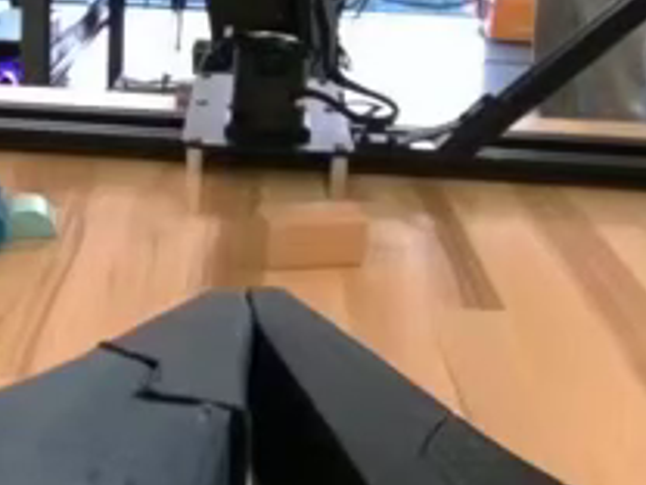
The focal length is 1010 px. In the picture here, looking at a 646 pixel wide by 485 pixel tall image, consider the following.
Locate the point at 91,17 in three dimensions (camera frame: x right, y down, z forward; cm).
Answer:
(-72.4, -70.3, 304.3)

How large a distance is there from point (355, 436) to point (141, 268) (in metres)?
0.51

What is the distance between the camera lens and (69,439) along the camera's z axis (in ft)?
0.23

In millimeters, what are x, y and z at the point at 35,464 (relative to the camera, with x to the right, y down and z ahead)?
(-19, 14, 64)

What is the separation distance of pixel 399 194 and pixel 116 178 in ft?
0.66

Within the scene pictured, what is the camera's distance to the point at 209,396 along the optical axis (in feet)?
0.26

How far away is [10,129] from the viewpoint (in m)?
0.74

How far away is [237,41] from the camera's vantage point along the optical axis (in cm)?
74.4

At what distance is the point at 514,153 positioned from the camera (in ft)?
2.60

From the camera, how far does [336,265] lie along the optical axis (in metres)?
0.61

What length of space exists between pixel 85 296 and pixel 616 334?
28.2 cm

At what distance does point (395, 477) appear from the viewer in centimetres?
6.9

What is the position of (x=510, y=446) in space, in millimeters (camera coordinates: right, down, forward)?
(77, 86, 458)

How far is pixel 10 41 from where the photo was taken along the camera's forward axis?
2637mm

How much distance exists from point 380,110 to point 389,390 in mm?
756

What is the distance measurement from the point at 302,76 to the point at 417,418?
2.271 ft

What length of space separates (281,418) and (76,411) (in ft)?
0.06

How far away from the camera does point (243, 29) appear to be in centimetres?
73.9
